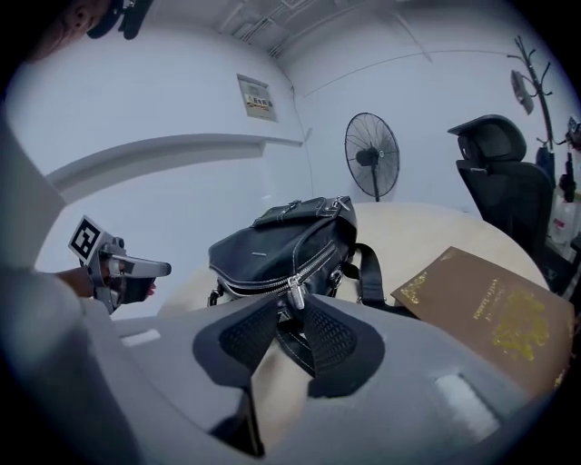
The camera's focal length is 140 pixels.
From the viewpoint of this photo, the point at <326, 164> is 1.54 m away.
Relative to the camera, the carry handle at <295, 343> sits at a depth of 0.14 m.
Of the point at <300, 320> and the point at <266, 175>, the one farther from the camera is the point at <266, 175>.
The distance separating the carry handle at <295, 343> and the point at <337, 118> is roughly 1.88 m.
